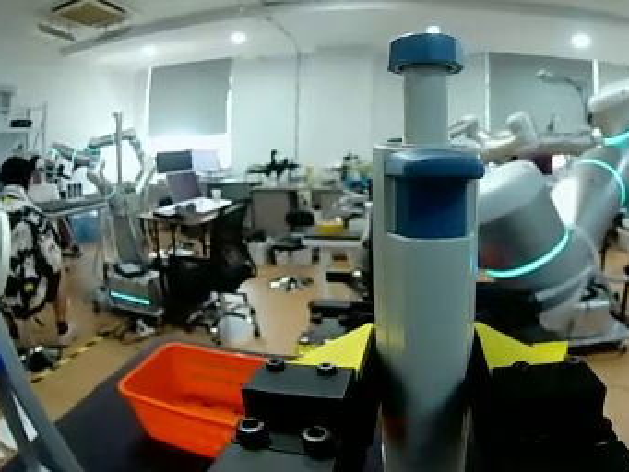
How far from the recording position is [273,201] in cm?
411.4

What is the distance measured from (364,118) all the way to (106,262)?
3563mm

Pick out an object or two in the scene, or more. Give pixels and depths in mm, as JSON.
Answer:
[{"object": "pipette", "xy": [425, 349], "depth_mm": 87}]

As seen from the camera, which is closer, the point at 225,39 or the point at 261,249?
the point at 261,249

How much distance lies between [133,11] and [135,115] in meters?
2.63

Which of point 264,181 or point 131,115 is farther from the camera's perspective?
point 131,115

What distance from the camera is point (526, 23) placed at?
3.17 metres

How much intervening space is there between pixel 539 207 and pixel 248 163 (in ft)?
17.64

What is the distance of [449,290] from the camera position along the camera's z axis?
0.274 ft

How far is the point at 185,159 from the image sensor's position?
5.62 m

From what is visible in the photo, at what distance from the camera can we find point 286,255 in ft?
12.27

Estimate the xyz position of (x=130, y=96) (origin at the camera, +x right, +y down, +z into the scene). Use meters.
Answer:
(-3.143, -2.066, 5.625)

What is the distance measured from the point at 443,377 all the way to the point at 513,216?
301mm

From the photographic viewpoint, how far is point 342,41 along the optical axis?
4.49 meters

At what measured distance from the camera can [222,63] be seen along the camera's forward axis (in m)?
5.34

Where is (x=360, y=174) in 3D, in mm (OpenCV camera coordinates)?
(472, -635, 3990)

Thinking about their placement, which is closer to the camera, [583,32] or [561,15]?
[561,15]

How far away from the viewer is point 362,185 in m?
3.99
